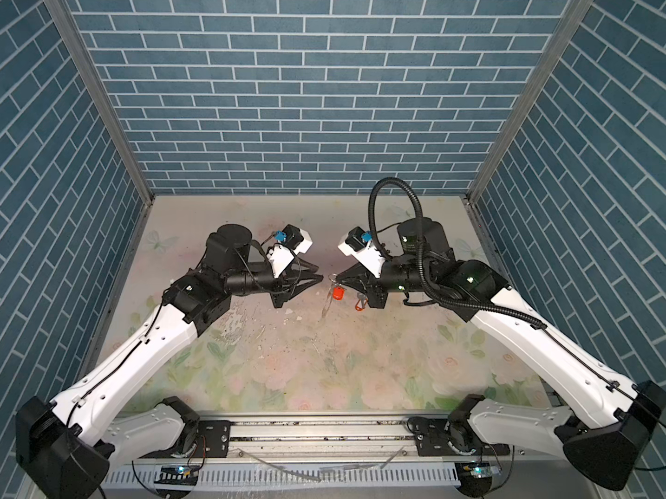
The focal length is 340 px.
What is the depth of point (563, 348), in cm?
43.9
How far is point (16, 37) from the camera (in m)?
0.686
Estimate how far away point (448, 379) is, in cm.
84.2
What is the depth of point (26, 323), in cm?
70.9
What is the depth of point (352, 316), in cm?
94.3
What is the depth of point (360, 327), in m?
0.924
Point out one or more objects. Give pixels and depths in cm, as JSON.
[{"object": "white slotted cable duct", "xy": [209, 477], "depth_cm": 71.3}, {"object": "aluminium base rail", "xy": [323, 437], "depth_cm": 76.6}]
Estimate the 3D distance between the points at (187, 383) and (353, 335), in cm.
43.5
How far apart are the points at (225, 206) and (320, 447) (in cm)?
78.7
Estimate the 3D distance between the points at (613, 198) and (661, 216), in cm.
10.2
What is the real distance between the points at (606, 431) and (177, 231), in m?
1.076
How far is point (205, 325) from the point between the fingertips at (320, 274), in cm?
23.9
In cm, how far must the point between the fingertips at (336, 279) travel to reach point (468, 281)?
26.1
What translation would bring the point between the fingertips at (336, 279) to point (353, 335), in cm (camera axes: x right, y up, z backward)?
6.9, -18.4, -21.6
